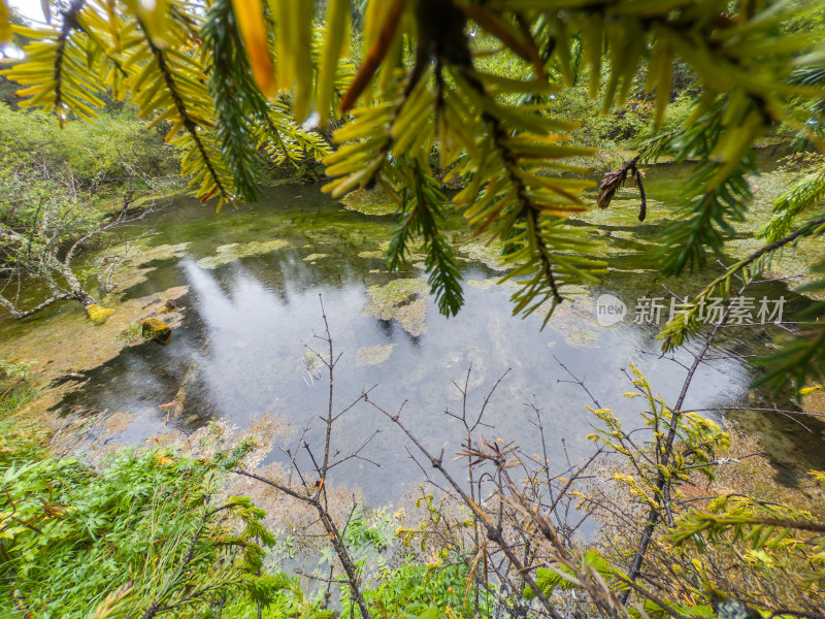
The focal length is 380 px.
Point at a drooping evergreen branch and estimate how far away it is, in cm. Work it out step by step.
Position in the image: (432, 239)
Opposite edges: (409, 165), (447, 314)
Apparent size = sqrt((447 - 409)^2 + (314 - 165)^2) = 154 px
Physical size ≈ 12.0 cm
Depth = focal length * physical size / apparent size = 380 * 12.0 / 154 = 29.6 cm
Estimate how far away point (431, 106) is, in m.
0.236
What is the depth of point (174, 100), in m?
0.276
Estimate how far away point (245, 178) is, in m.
0.279
